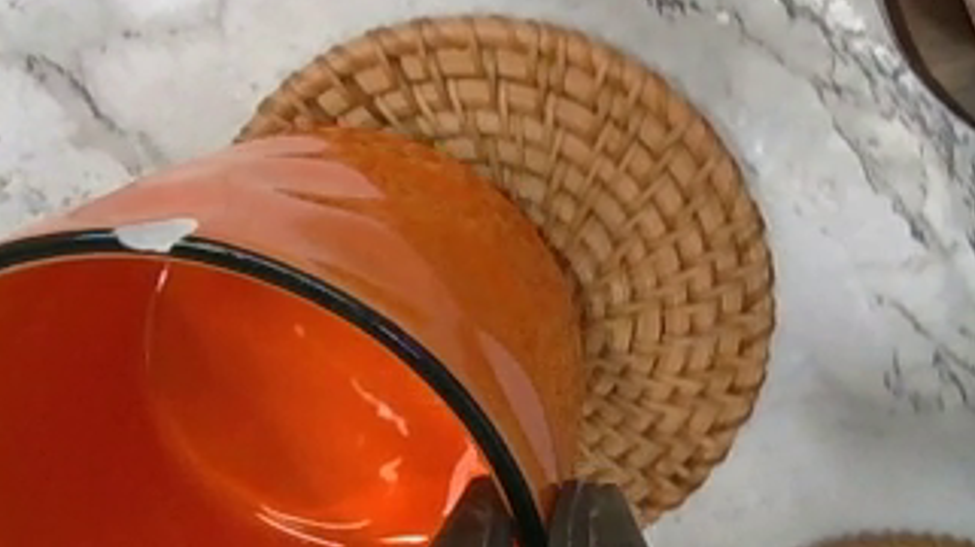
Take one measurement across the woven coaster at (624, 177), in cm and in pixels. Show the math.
Actual span ≈ 9.6 cm
Edge pixels: (379, 32), (753, 409)
Span in pixels = √((753 − 379)² + (409 − 32)²) = 531 px
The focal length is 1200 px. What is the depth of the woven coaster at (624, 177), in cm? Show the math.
Distance from the camera = focal length × actual span ÷ span in pixels = 1200 × 9.6 ÷ 531 = 21.7 cm
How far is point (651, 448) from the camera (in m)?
0.231
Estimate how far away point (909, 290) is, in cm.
22.3
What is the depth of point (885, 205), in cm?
21.7
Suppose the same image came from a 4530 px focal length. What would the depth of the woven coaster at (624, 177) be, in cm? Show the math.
Distance from the camera = focal length × actual span ÷ span in pixels = 4530 × 9.6 ÷ 531 = 81.9 cm
